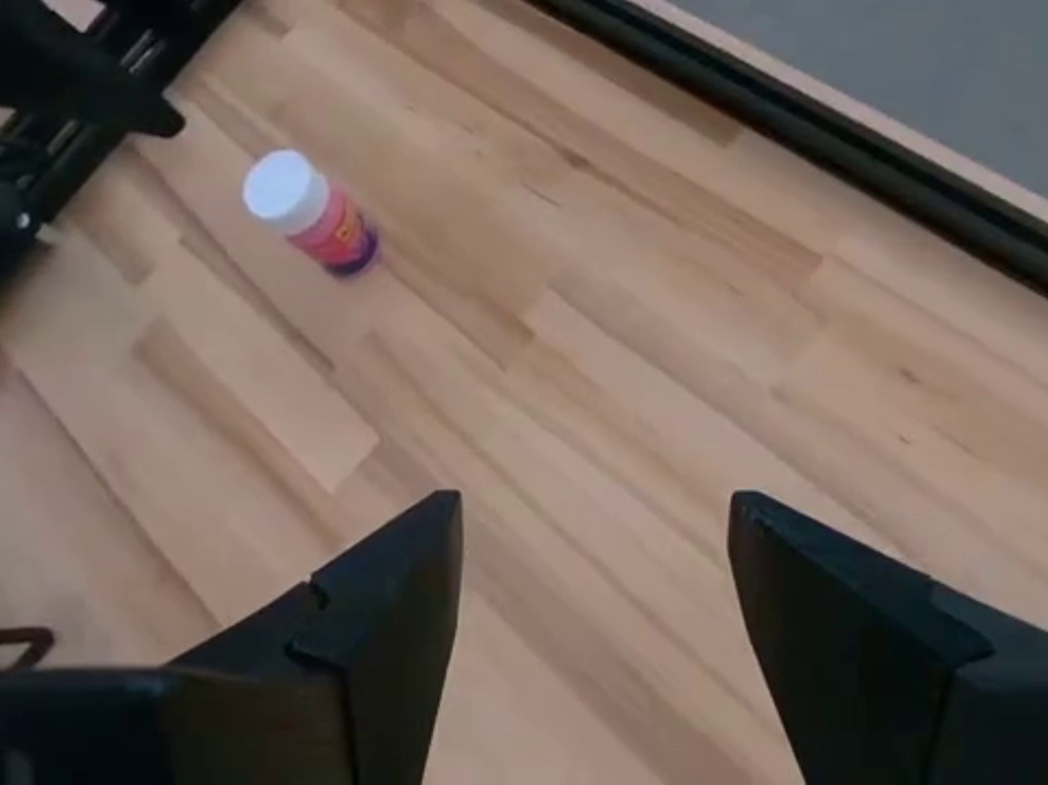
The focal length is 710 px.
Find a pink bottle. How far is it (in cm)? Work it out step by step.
Pixel: (307, 208)
Endpoints: (257, 167), (367, 263)
Size in the image = √((367 − 257)² + (263 − 167)²) = 146 px
Physical size ≈ 7.8 cm
Depth = focal length × physical size / size in the image = 710 × 7.8 / 146 = 37.9 cm
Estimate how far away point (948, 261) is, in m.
0.334
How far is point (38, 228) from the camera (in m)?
0.472
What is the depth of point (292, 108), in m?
0.464
